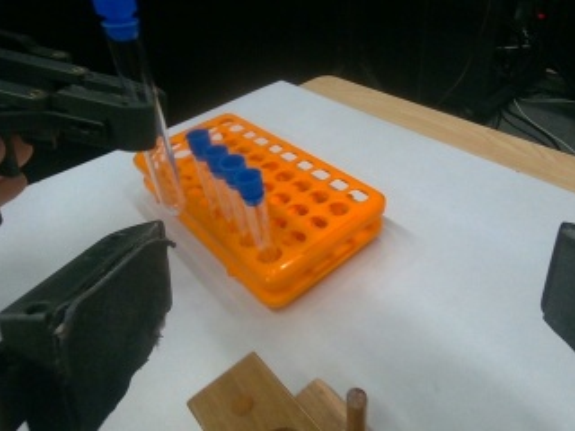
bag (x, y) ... not visible
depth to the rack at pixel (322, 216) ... 0.299 metres
